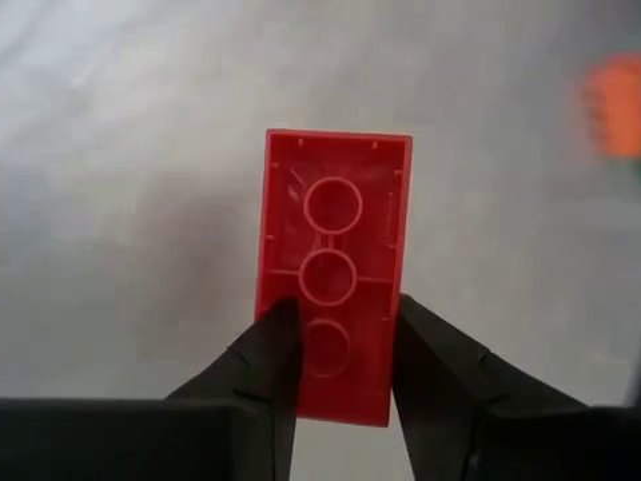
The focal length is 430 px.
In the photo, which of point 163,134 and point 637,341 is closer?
point 163,134

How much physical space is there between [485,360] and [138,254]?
0.329 feet

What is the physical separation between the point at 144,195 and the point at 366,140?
0.232ft

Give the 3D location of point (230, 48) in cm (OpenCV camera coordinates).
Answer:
(-3.0, -6.4, 14.2)

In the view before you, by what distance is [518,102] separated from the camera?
25.8 cm

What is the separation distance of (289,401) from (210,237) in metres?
0.075

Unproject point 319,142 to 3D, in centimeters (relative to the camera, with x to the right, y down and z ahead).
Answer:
(0.0, -2.2, 9.9)

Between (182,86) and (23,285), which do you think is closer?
(23,285)

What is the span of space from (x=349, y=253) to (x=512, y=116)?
20.0 centimetres

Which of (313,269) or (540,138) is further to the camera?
(540,138)

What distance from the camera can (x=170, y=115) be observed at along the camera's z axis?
13.1cm

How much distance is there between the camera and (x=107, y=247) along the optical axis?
122 millimetres

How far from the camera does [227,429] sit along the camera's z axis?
43 mm

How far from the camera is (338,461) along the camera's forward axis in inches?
7.35

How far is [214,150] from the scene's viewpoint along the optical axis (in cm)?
14.1

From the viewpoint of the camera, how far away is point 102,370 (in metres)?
0.123

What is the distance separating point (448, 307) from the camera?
228mm
